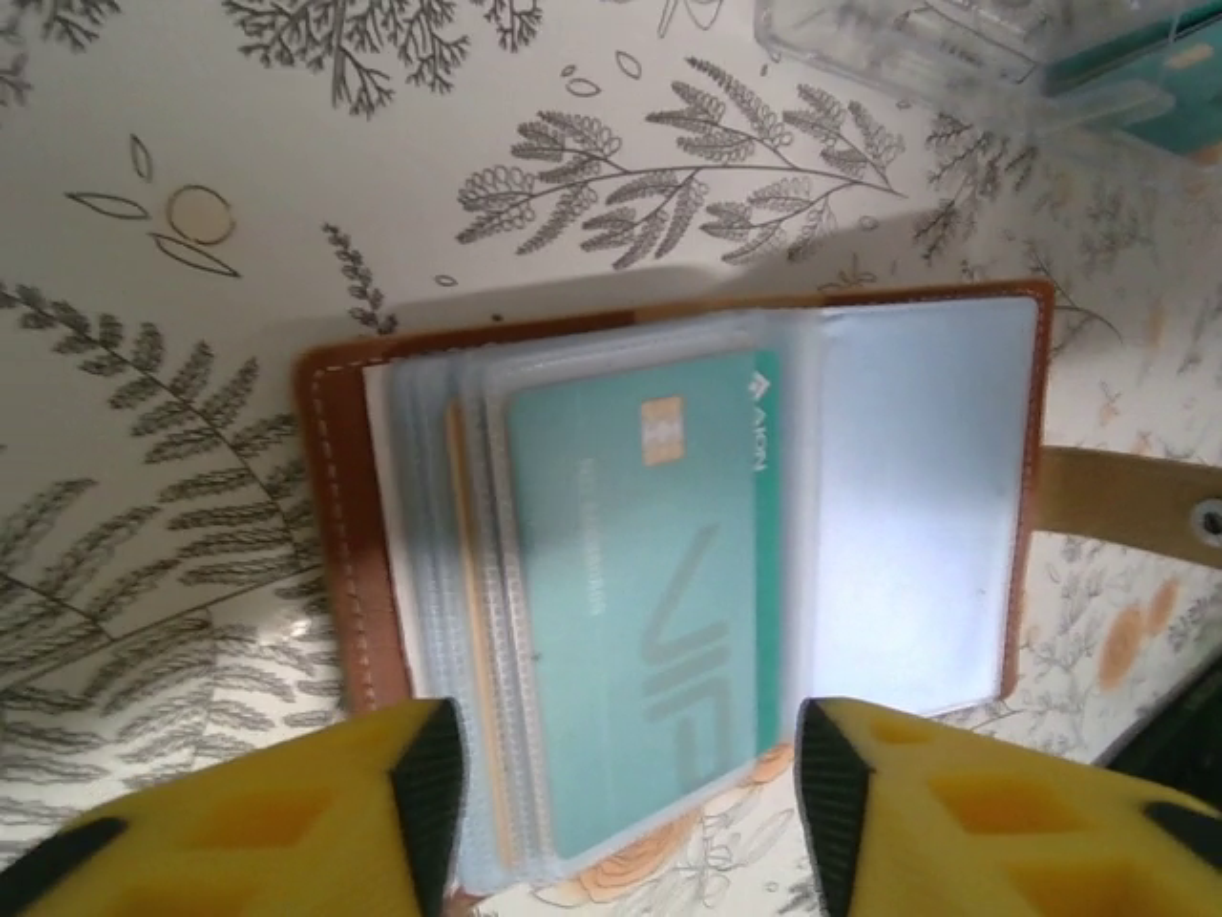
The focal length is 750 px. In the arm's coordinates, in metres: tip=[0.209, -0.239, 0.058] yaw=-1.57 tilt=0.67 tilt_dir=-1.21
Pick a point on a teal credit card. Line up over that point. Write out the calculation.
Teal credit card: at (634, 463)
Where the gripper would land: (511, 640)
Gap right in the picture ≈ 0.023 m
Gap up in the picture ≈ 0.026 m
Picture right, in the arm's axes = (cos(yaw), sin(yaw)) = (cos(-1.57), sin(-1.57)) = (0.001, -1.000)
Picture up, in the arm's axes = (-sin(yaw), cos(yaw)) = (1.000, 0.001)
Move = gap right * picture right + gap up * picture up = 0.023 * (0.001, -1.000) + 0.026 * (1.000, 0.001) = (0.026, -0.023) m
Goal = tip + move = (0.209, -0.239) + (0.026, -0.023) = (0.235, -0.262) m
Distance to move = sqrt(0.026^2 + (-0.023)^2) = 0.035 m
Lined up before the move (within 0.02 m)? 0.035 >= 0.02, so no
